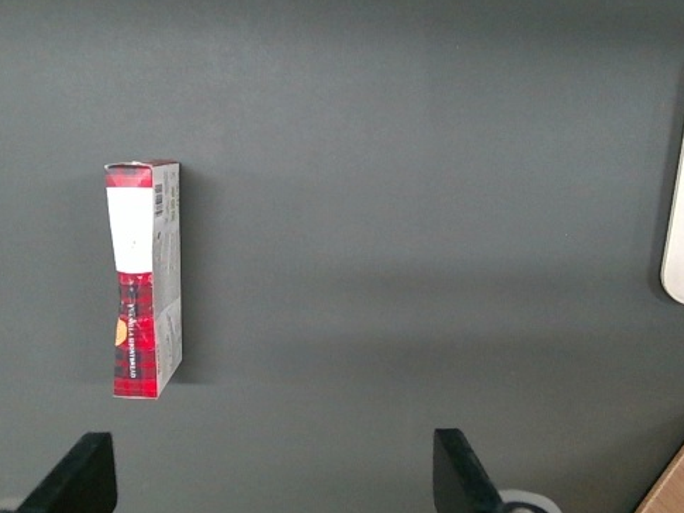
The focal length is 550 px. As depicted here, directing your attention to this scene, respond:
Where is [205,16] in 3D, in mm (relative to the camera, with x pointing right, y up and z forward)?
(-126, 222, 498)

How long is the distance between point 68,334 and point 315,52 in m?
0.374

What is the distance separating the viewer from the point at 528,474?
61.0 cm

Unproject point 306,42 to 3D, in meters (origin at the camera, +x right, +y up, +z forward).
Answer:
(-0.033, 0.198, 0.507)

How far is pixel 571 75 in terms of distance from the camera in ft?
1.733

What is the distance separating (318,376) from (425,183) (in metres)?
0.226

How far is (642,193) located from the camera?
55.4 cm

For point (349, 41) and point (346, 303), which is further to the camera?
point (346, 303)

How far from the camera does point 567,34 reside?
0.520 metres

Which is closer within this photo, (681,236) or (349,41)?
(349,41)

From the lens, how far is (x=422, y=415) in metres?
0.586

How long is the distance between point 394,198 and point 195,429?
320mm

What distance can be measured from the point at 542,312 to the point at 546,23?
0.279 m

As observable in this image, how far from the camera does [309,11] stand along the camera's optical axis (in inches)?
19.76

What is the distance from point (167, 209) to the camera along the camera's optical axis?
474 millimetres

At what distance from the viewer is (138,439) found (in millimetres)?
572

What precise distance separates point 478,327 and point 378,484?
20.5 centimetres

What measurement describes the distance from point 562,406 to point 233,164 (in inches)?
16.76

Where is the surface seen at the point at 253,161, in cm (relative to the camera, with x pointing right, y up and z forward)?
(-8.6, 9.2, 52.5)

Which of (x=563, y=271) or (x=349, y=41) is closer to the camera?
(x=349, y=41)

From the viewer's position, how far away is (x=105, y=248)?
53.3cm
